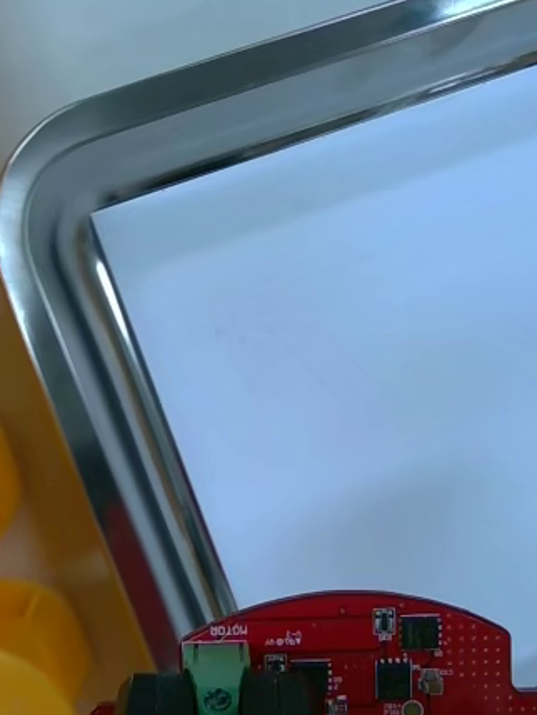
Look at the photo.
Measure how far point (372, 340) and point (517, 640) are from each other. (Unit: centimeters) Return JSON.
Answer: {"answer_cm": 12.2}
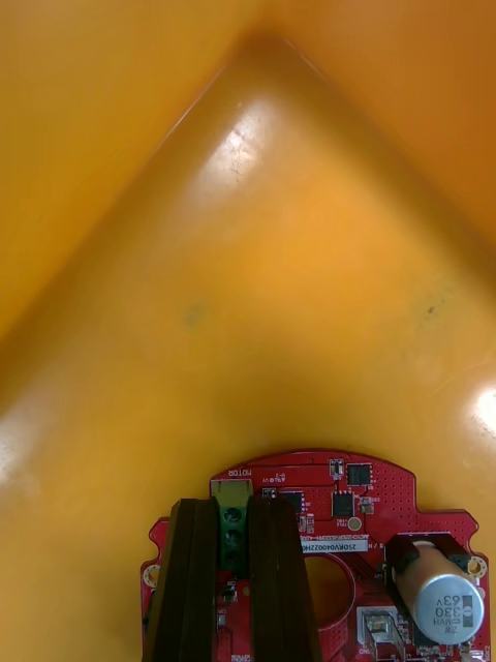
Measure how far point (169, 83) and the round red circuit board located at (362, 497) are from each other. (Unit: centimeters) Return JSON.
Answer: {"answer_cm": 11.2}
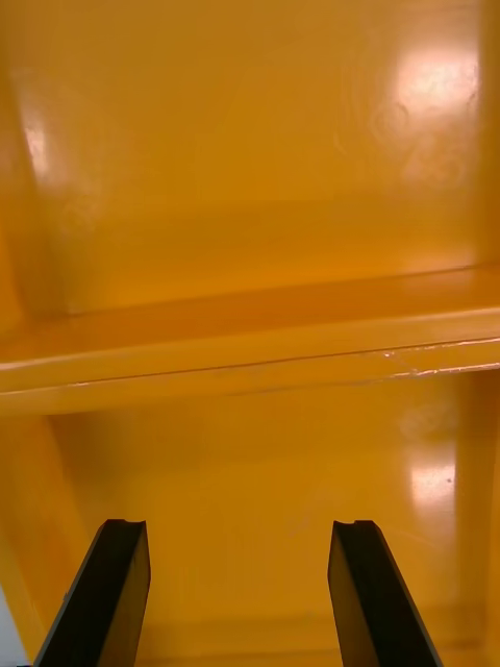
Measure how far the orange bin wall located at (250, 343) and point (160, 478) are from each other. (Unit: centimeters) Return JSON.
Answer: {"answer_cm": 15.3}
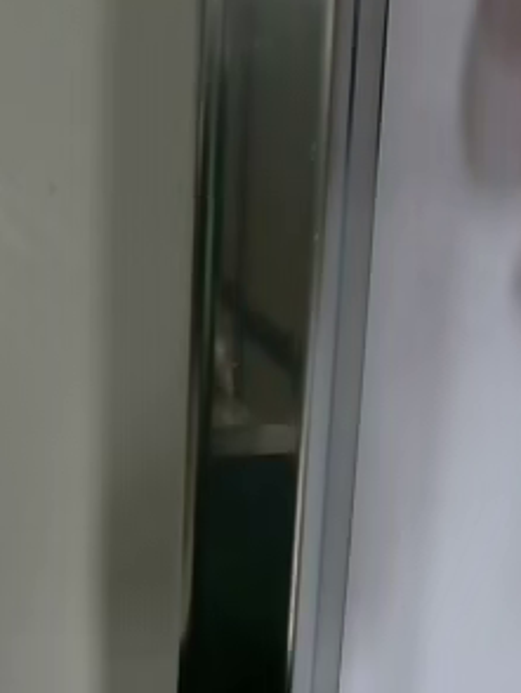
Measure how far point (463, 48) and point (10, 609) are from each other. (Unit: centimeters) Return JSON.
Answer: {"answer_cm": 8.9}
